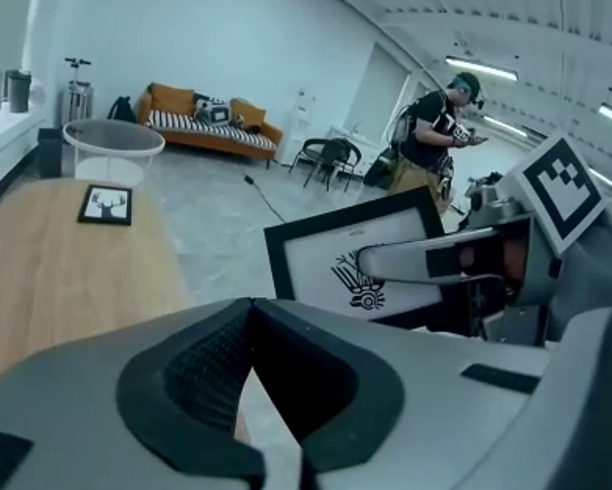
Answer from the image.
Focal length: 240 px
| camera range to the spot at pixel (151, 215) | 69 centimetres |
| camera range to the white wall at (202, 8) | 172 centimetres |
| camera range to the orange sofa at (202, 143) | 237 centimetres |
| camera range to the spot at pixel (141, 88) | 198 centimetres |
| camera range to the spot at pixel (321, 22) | 264 centimetres |
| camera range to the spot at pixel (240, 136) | 261 centimetres |
